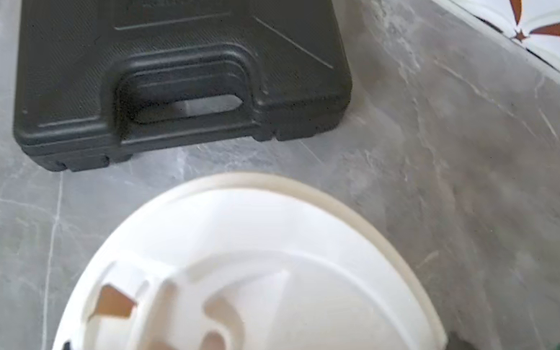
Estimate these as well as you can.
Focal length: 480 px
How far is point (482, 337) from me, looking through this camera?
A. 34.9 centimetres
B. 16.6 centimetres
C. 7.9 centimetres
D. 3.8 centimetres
A.
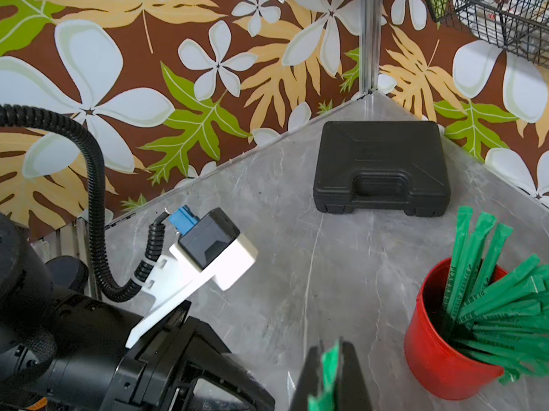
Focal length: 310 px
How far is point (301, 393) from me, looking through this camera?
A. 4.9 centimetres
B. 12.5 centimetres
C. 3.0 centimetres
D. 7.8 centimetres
D.
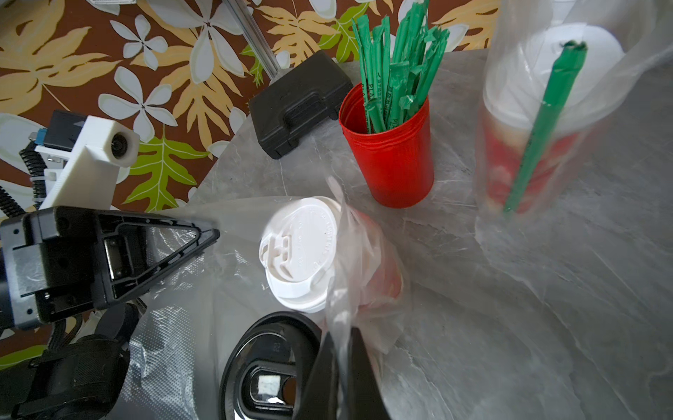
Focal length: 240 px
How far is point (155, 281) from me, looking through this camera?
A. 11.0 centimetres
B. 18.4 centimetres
B.
